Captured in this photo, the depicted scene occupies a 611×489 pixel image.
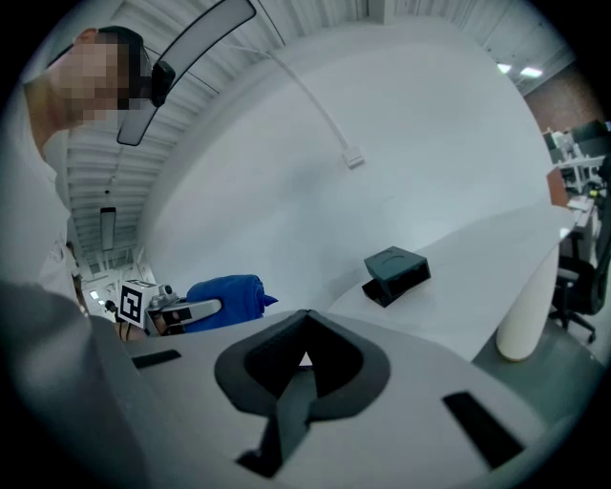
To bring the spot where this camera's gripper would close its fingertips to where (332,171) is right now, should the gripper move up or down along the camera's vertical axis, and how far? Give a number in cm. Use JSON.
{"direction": "up", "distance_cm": 41.5}

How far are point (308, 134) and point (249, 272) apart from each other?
940 mm

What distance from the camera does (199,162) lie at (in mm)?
941

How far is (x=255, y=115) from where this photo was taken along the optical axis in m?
0.743

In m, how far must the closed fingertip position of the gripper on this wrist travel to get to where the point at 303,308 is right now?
0.859

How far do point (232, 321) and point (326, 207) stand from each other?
64.9 centimetres

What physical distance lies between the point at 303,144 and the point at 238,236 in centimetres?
70.2

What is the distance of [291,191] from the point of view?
2.526 feet

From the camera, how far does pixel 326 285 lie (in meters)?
0.810

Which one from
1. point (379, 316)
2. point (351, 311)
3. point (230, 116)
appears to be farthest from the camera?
point (230, 116)

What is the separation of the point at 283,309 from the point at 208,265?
0.733 m

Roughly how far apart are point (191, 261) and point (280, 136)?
130.3cm

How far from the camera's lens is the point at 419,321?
0.294 metres

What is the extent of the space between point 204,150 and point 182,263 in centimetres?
110.2

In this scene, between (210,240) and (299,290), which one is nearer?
(299,290)

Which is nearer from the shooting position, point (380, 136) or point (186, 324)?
point (186, 324)

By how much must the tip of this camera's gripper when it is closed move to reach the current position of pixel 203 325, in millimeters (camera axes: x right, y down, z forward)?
(-169, 89, 90)

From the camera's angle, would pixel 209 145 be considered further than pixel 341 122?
Yes

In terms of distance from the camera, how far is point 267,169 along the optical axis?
787 millimetres

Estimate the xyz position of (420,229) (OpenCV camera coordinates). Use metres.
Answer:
(0.569, -0.063, 0.618)

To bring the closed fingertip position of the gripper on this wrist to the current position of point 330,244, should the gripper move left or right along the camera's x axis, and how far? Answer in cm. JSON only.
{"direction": "right", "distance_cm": 13.3}

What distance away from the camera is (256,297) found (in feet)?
0.772

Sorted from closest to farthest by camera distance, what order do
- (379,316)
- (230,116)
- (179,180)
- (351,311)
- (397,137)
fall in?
(379,316), (351,311), (397,137), (230,116), (179,180)

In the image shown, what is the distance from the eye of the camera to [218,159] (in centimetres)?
87.8

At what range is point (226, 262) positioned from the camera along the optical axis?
3.296ft

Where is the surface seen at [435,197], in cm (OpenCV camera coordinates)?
(64.5, -22.5, 56.7)

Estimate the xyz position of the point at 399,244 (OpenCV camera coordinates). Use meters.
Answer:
(0.467, 0.014, 0.659)
